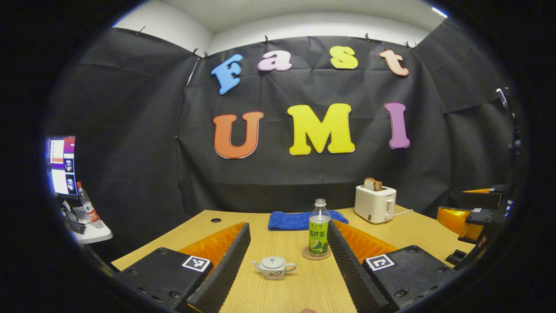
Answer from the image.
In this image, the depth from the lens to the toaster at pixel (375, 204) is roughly 511mm.
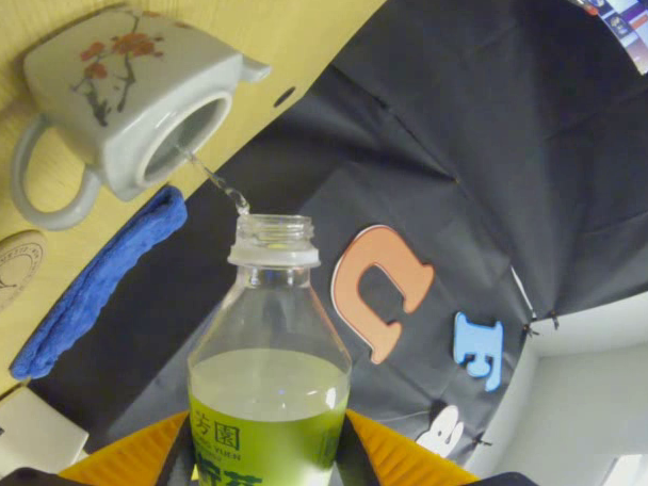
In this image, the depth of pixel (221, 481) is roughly 92mm.
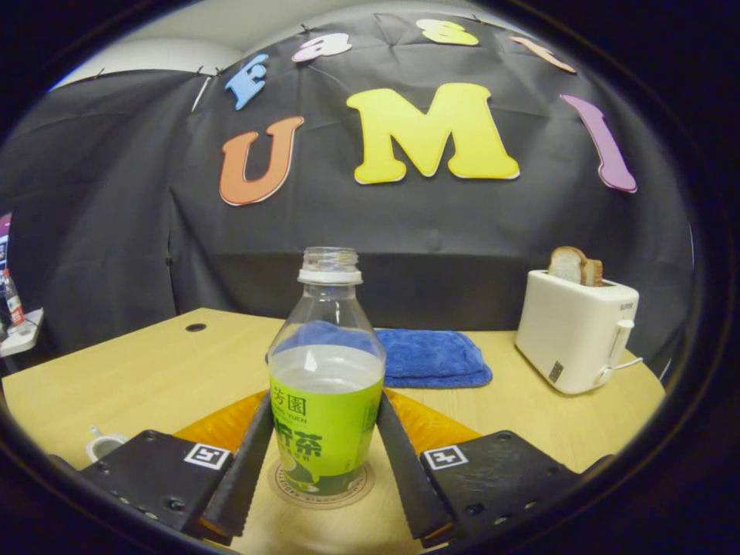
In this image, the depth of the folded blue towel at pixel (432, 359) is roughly 348mm.
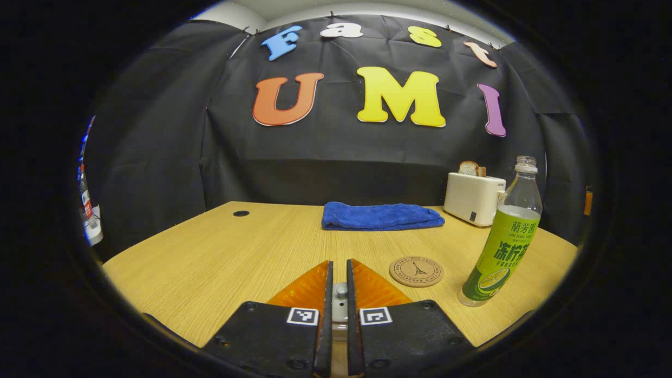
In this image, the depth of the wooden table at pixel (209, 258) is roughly 220mm.
